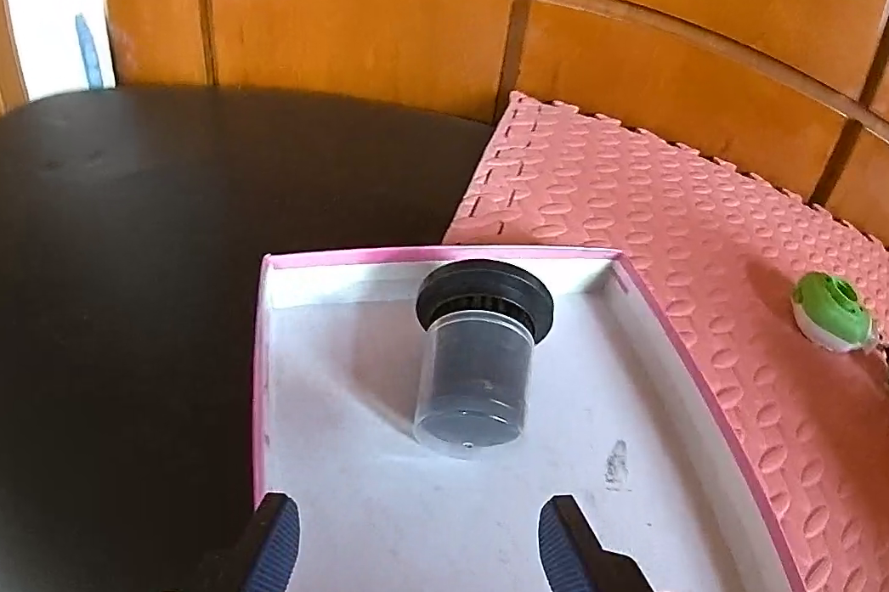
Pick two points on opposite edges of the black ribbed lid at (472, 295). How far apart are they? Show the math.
True span ~ 5.5 cm
Edges: (420, 289), (553, 306)
Apparent span = sqrt((553 - 420)**2 + (306 - 289)**2) = 134 px
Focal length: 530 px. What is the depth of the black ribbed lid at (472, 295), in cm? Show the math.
Distance = focal length * true span / apparent span = 530 * 5.5 / 134 = 21.8 cm
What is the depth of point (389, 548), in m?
0.182
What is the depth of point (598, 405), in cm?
23.4
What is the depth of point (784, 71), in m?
0.371
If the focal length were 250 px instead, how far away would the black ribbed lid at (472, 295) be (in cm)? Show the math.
Distance = focal length * true span / apparent span = 250 * 5.5 / 134 = 10.3 cm
